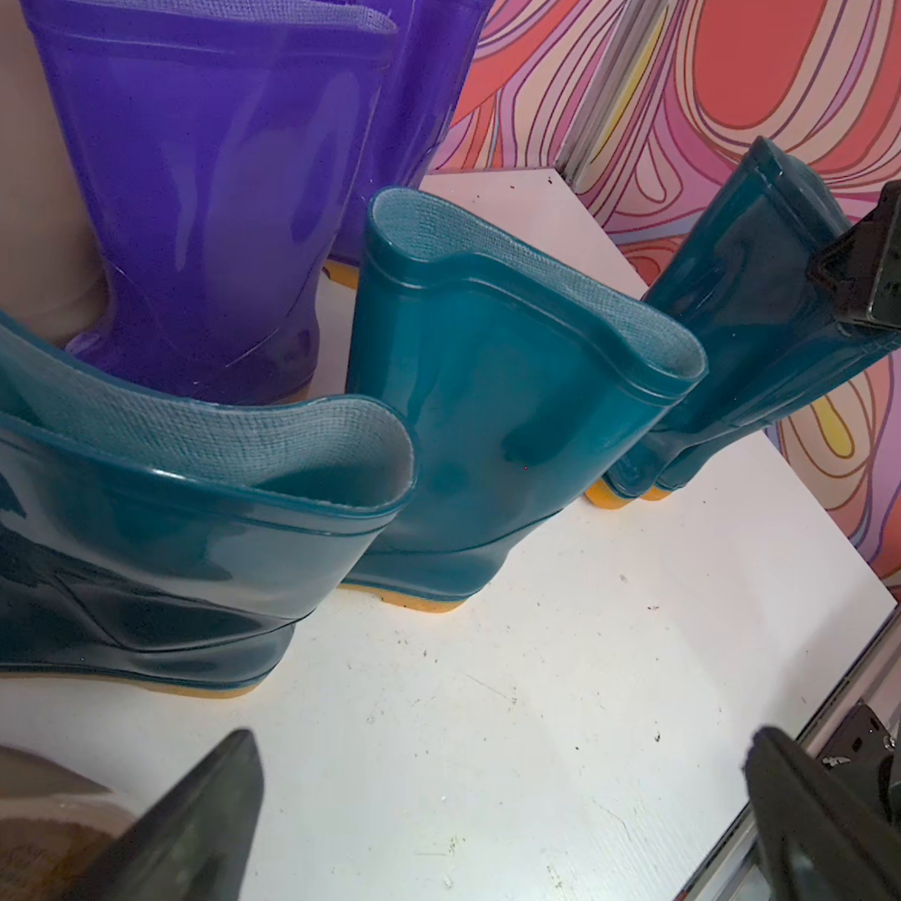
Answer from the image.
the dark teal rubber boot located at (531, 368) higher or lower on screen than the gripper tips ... higher
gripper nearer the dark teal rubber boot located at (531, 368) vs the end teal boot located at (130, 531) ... the end teal boot
